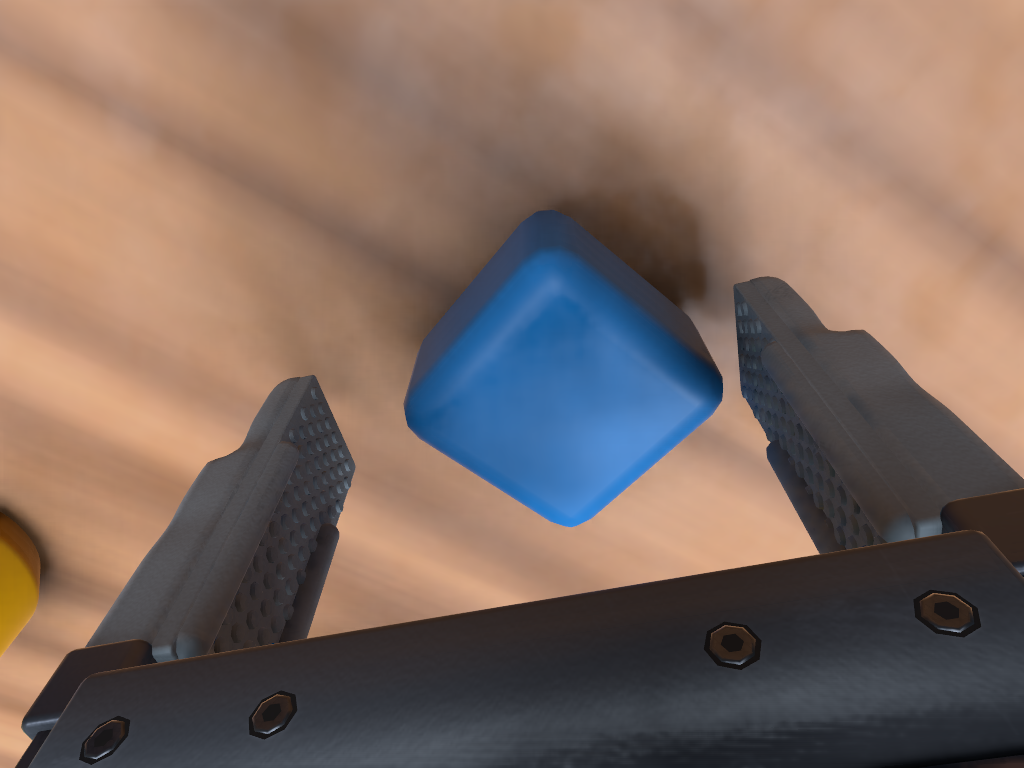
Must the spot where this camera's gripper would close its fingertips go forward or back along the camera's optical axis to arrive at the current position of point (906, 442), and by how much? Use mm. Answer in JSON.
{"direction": "back", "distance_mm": 67}

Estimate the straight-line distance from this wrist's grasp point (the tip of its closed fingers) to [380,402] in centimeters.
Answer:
5.2

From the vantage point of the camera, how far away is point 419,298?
0.169 m

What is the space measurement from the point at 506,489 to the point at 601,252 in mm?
58

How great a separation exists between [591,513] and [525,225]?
6.8cm

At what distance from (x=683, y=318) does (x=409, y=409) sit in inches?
2.65

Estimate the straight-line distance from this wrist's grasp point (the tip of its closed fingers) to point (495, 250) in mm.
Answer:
35

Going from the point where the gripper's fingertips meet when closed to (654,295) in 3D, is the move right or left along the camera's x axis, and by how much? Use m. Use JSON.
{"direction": "right", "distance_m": 0.029}

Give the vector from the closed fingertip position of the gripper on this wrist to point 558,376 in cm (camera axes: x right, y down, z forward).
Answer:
(0.5, -0.1, -1.9)

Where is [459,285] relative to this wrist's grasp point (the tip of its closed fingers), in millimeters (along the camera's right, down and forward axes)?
(-17, -25, 14)

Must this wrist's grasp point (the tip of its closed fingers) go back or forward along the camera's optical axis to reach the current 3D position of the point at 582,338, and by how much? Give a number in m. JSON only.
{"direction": "back", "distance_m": 0.023}

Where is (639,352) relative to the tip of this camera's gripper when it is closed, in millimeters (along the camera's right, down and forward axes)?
(22, -6, -21)

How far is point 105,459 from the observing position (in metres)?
0.197

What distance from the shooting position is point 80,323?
0.174 metres

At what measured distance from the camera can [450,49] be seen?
140 mm

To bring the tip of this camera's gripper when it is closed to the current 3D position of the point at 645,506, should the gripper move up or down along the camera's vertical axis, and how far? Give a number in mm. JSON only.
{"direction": "down", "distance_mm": 38}

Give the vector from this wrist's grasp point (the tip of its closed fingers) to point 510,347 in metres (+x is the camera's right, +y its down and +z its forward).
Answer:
(-0.004, -0.007, -0.022)

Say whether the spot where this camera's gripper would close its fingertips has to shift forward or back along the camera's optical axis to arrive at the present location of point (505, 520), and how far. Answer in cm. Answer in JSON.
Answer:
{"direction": "forward", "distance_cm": 5.4}

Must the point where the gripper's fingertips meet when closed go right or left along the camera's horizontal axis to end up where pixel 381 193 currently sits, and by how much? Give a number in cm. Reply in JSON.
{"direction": "left", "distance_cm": 3.5}

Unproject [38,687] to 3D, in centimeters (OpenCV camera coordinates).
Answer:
(-18.2, 11.7, 25.3)
